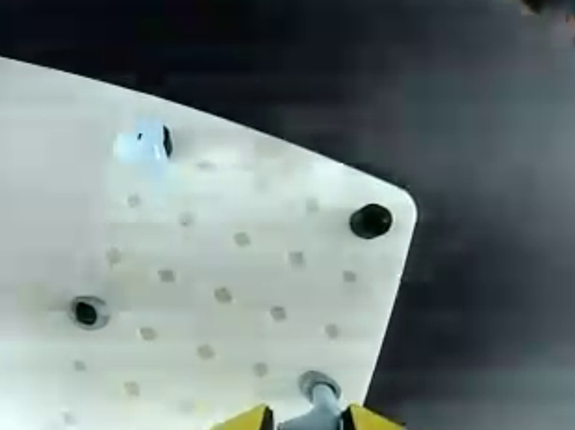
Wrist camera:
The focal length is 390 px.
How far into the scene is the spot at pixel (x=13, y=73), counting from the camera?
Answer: Its depth is about 13 cm.
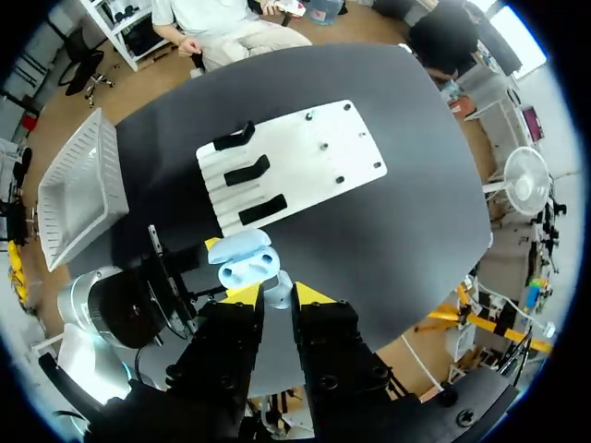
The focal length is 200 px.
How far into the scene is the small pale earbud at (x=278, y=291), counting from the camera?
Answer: Its depth is about 12 cm.
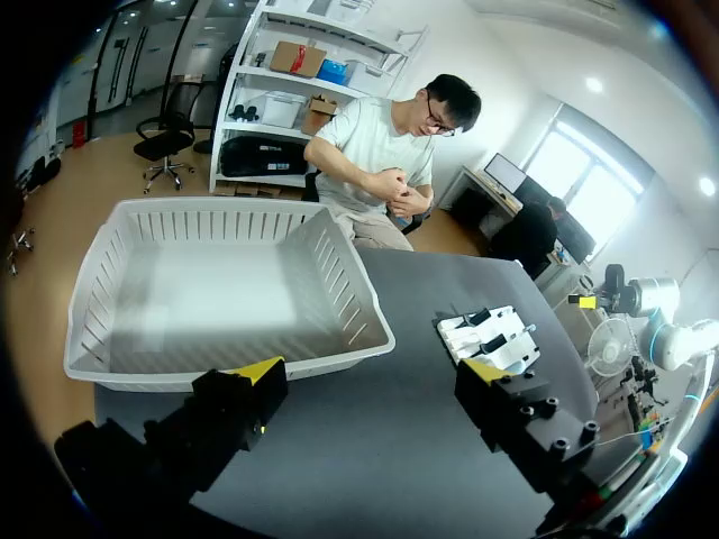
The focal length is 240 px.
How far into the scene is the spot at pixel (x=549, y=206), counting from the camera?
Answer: Its depth is about 157 cm.
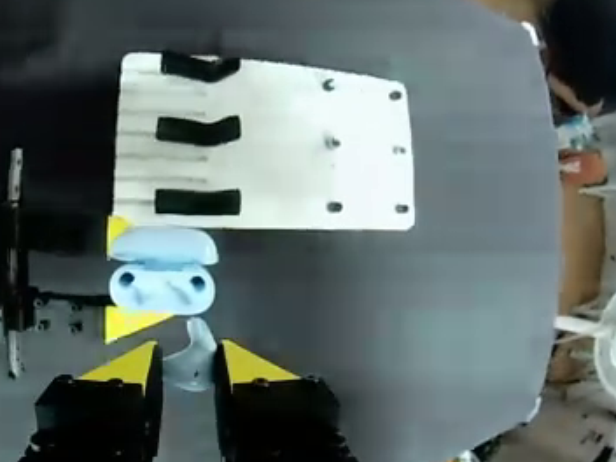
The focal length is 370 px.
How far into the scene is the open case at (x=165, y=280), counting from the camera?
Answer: Its depth is about 16 cm.
